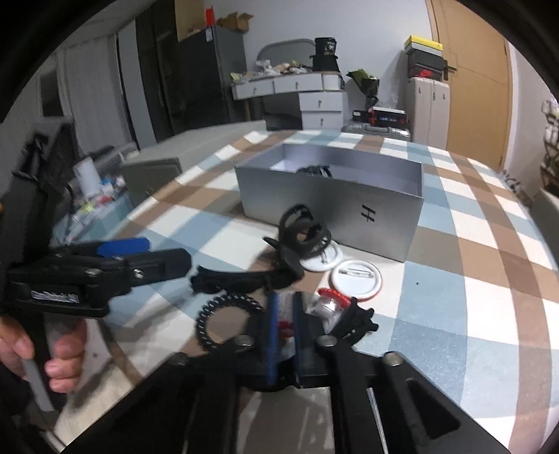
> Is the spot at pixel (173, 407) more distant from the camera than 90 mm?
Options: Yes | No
No
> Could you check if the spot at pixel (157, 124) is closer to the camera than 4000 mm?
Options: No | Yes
Yes
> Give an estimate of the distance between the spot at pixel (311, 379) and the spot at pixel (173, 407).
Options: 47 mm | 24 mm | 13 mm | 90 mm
47 mm
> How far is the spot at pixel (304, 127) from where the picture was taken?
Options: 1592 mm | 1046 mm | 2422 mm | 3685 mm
1592 mm
